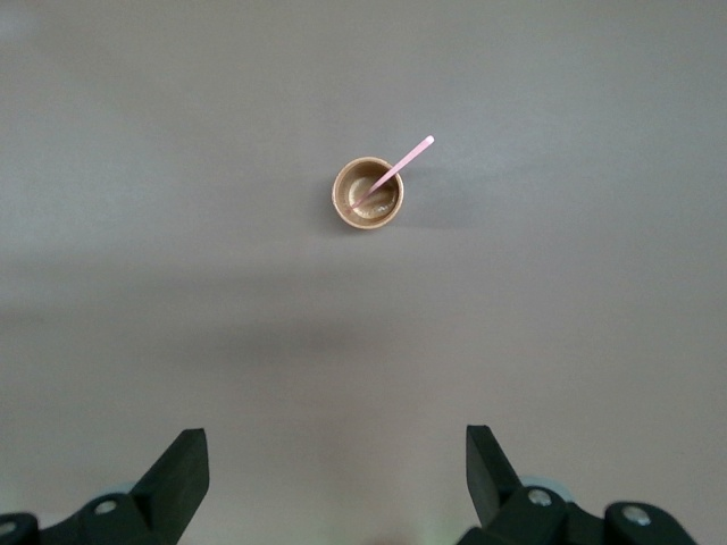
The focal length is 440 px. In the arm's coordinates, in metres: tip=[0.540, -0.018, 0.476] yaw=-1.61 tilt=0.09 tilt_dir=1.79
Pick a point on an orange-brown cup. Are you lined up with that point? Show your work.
Orange-brown cup: at (359, 175)
Spot straight below the gripper: (385, 268)
Offset right in the image ≈ -0.030 m
Offset up in the image ≈ 0.128 m
Image right, in the arm's axes = (cos(yaw), sin(yaw)) = (cos(-1.61), sin(-1.61)) = (-0.039, -0.999)
Image up, in the arm's axes = (-sin(yaw), cos(yaw)) = (0.999, -0.039)
Move = offset right × image right + offset up × image up = -0.030 × (-0.039, -0.999) + 0.128 × (0.999, -0.039) = (0.129, 0.025) m
Target = tip + move = (0.540, -0.018) + (0.129, 0.025) = (0.669, 0.007) m
Length of the move = √(0.129² + 0.025²) = 0.131 m
Lined up (within 0.02 m)? 0.131 ≥ 0.02, so no
